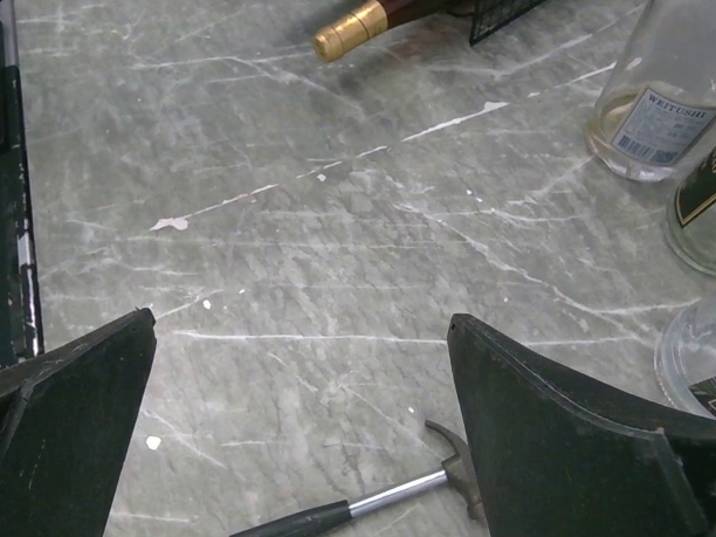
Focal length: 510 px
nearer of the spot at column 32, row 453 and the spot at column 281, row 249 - The spot at column 32, row 453
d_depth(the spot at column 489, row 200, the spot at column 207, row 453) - 0.070 m
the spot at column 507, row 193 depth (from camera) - 0.416 m
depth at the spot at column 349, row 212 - 0.416 m
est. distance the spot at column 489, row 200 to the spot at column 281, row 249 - 0.171 m
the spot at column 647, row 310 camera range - 0.373 m
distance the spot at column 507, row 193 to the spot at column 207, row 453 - 0.300 m
